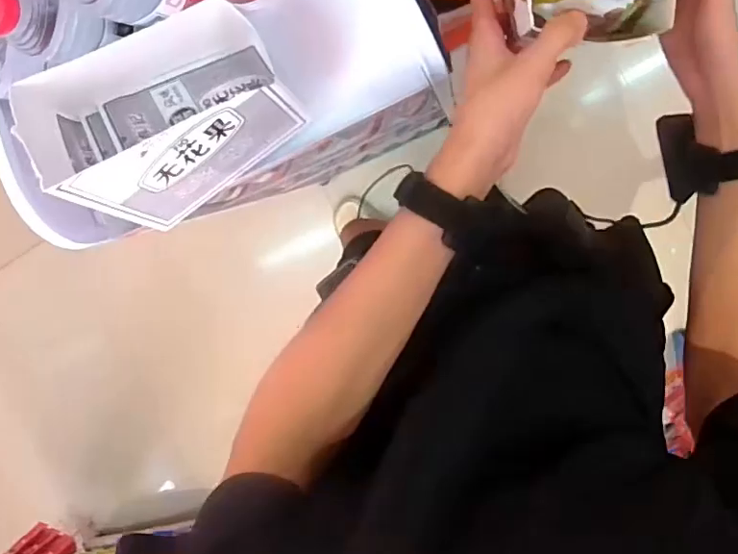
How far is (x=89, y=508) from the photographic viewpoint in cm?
186.5

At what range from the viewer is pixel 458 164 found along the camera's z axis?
0.355m

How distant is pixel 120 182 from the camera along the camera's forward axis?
392 mm

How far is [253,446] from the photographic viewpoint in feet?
1.219

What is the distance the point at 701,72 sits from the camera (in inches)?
14.11

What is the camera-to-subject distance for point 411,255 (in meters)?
0.367

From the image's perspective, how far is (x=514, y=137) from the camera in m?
0.351
